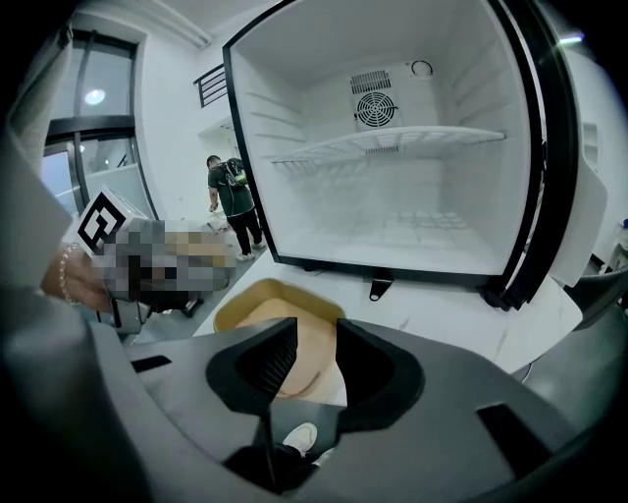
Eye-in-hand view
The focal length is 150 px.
Is the fridge at (411, 196) more in the foreground than the point at (224, 174)? Write 1 for yes and 0 for no. -> 1
For this image, determine the depth of the point at (337, 293). I need it in inches. Answer in a sentence. -> I'd say 9.5 in.
Give the pixel coordinates of any container. -> (257, 309)
